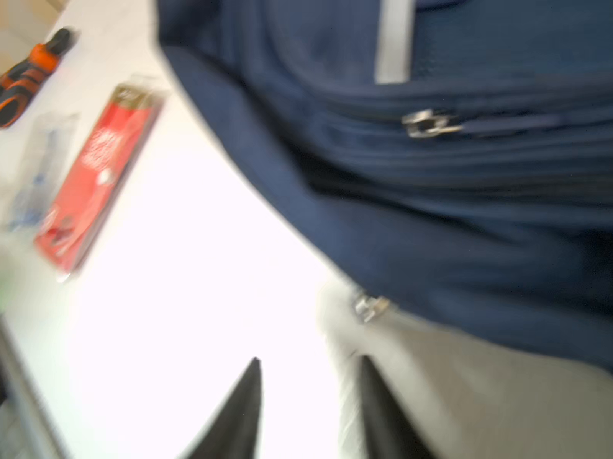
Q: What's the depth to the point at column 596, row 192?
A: Roughly 0.083 meters.
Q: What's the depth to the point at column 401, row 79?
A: Roughly 0.097 meters.
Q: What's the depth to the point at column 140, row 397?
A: Roughly 0.164 meters.
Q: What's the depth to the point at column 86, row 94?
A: Roughly 0.291 meters.
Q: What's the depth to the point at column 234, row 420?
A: Roughly 0.067 meters.
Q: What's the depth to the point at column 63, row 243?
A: Roughly 0.227 meters.
